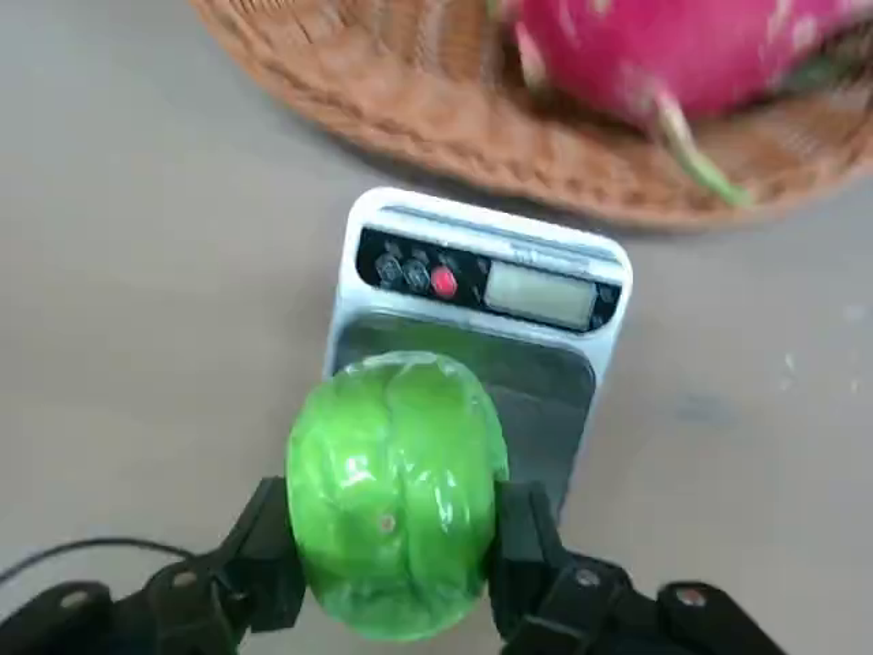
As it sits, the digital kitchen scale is 2.5 cm tall.
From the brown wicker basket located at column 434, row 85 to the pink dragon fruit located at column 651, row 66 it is 10.9 cm.
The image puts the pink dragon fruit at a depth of 17.4 cm.
